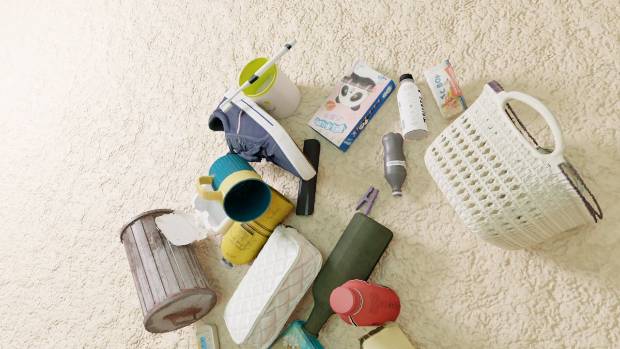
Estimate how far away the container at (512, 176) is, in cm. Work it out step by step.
Opposite edges: (484, 85), (557, 234)
Physical size ≈ 21.3 cm
Size in pixels = √((557 − 484)² + (234 − 85)²) = 166 px
Focal length ≈ 440 px
Depth = focal length × physical size / size in pixels = 440 × 21.3 / 166 = 56.5 cm
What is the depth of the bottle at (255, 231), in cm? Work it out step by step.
Opposite edges: (280, 192), (224, 266)
Physical size ≈ 16.9 cm
Size in pixels = √((280 − 224)² + (266 − 192)²) = 93 px
Depth = focal length × physical size / size in pixels = 440 × 16.9 / 93 = 80.0 cm
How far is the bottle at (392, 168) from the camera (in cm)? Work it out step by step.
Opposite edges: (392, 132), (397, 197)
Physical size ≈ 10.9 cm
Size in pixels = √((397 − 392)² + (197 − 132)²) = 65 px
Depth = focal length × physical size / size in pixels = 440 × 10.9 / 65 = 73.8 cm
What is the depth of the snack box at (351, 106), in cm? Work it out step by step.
Opposite edges: (378, 72), (326, 139)
Physical size ≈ 15.7 cm
Size in pixels = √((378 − 326)² + (139 − 72)²) = 85 px
Depth = focal length × physical size / size in pixels = 440 × 15.7 / 85 = 81.3 cm
